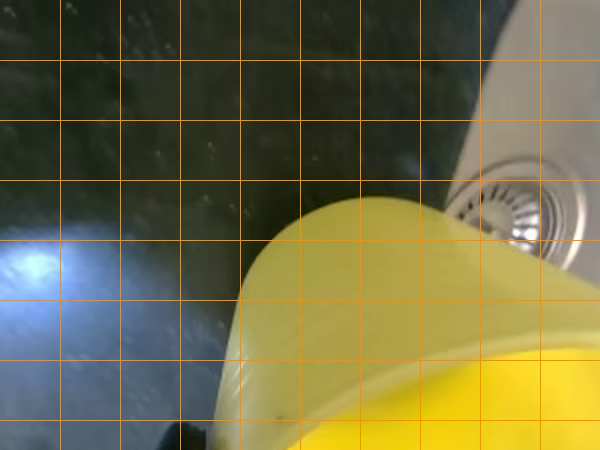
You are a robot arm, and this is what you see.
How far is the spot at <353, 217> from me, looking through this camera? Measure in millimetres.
148 millimeters

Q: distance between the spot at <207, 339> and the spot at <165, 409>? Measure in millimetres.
21 millimeters

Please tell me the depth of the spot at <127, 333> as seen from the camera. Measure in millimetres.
143 millimeters

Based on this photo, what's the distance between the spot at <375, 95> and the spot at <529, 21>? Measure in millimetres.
42 millimeters

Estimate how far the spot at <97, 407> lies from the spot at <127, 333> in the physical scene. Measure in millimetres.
20 millimeters

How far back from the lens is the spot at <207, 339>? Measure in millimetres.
153 millimeters

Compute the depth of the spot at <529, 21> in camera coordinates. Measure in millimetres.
165 millimeters

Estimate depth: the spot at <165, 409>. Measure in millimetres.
154 millimeters

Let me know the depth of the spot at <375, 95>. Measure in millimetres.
153 millimeters

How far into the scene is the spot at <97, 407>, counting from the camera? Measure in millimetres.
146 millimeters

